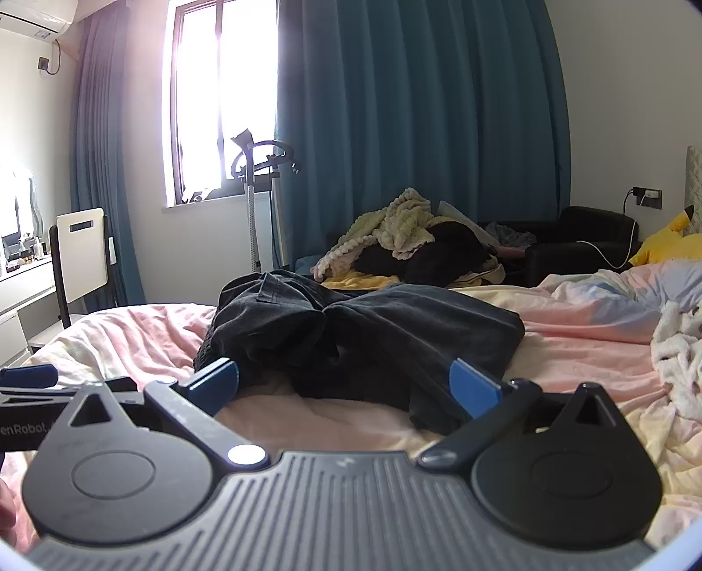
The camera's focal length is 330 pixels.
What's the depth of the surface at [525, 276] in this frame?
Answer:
The surface at [525, 276] sits about 110.5 centimetres away.
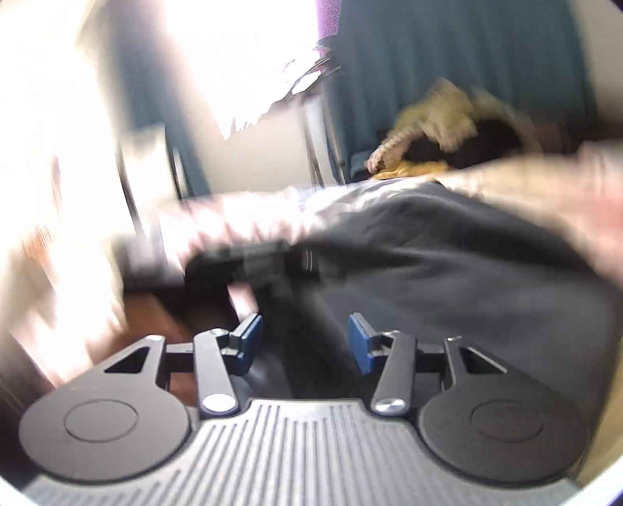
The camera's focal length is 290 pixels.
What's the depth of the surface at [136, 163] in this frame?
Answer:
The surface at [136, 163] sits about 112.9 centimetres away.
